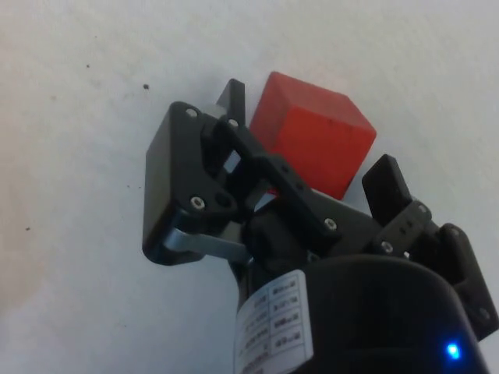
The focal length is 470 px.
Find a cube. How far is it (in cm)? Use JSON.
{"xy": [312, 140], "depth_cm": 22.6}
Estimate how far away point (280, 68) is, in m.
0.261
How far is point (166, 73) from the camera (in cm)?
25.3
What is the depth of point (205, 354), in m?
0.375
